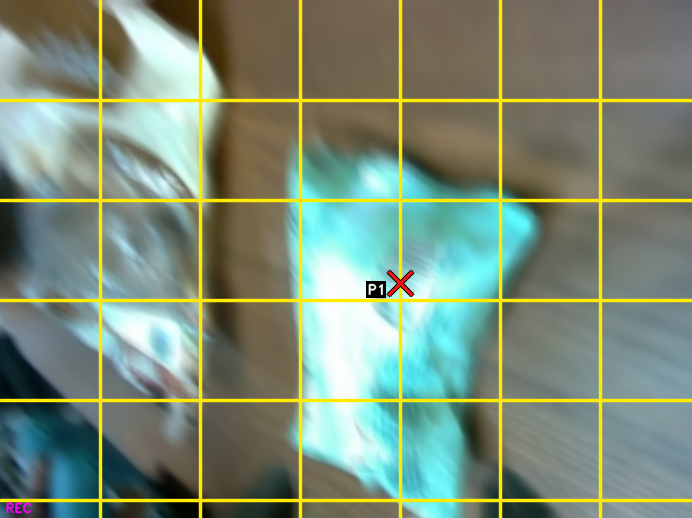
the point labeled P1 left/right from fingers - right: 0.3 centimetres
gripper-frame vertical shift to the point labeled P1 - up: 1.5 centimetres
